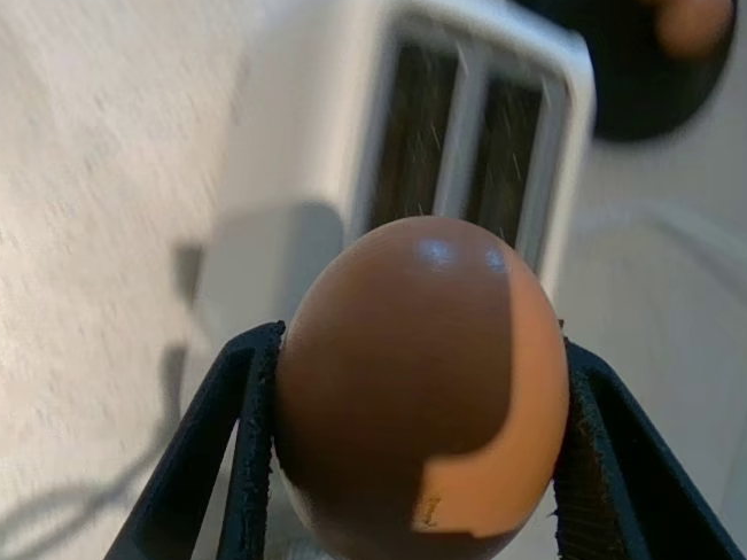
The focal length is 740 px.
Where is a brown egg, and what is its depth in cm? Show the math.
Position in the image: (422, 362)
Endpoints: (277, 400), (567, 400)
Apparent size = 567 - 277 = 290 px
True size ≈ 4.2 cm
Distance from the camera = focal length × true size / apparent size = 740 × 4.2 / 290 = 10.7 cm
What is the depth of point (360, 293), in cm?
10.4
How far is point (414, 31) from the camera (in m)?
0.279
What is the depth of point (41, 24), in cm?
36.6
